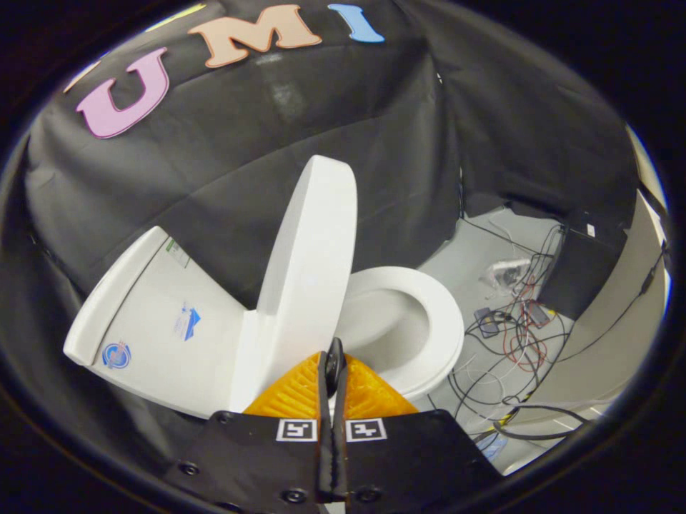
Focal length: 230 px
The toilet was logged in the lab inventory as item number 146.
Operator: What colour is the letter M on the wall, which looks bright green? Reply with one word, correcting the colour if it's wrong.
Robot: Orange
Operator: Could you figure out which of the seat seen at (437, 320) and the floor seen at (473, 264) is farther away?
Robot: floor
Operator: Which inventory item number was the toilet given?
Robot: Item number 146
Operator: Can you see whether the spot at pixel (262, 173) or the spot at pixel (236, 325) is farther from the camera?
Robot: spot at pixel (262, 173)
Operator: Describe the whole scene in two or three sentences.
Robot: A wide-angle view shows a white toilet with its lid raised, standing in front of dark fabric hung with colourful letters. A gripper with orange-yellow pieces reaches in from the bottom. Tangled cables lie on the grey floor to the right.
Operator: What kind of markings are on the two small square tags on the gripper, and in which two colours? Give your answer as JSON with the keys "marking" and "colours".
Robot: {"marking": "blocky square marker pattern", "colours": ["black", "white"]}
